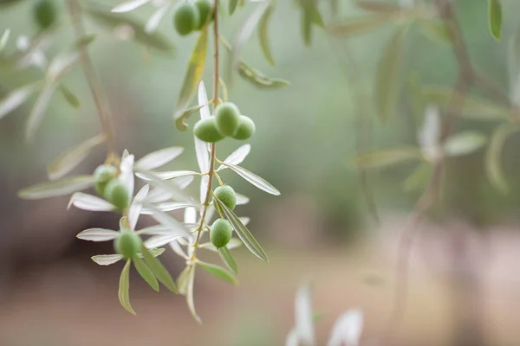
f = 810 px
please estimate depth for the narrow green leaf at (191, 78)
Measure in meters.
0.497
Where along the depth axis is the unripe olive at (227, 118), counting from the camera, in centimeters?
43.8
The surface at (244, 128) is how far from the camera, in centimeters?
45.5
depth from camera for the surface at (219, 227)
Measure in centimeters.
46.8
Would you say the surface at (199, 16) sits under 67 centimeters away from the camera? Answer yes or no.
Yes
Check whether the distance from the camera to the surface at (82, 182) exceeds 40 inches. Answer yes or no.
No
